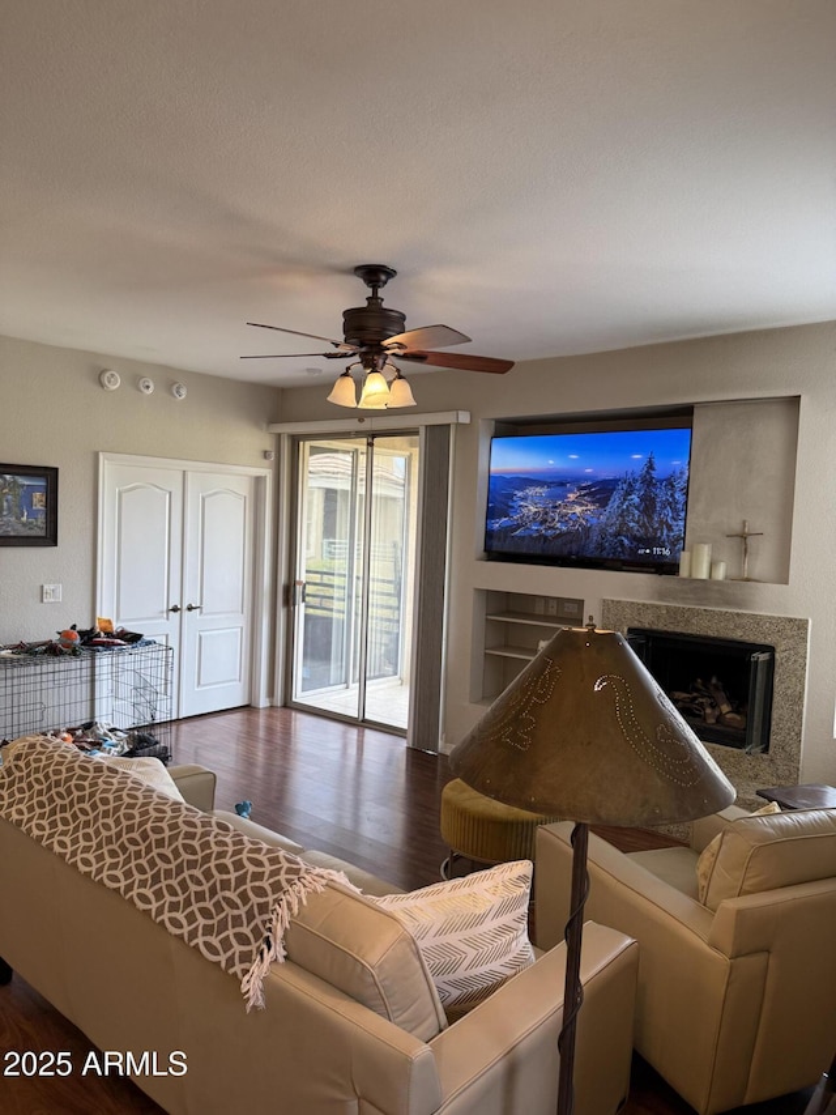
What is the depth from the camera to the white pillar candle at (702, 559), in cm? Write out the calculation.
Edge pixels: (701, 543), (700, 579)
Physical size across the line of sight ≈ 20.0 cm
Apparent size = √((701 − 700)² + (579 − 543)²) = 36 px
Focal length ≈ 790 px
Depth = focal length × physical size ÷ apparent size = 790 × 20.0 ÷ 36 = 438.9 cm
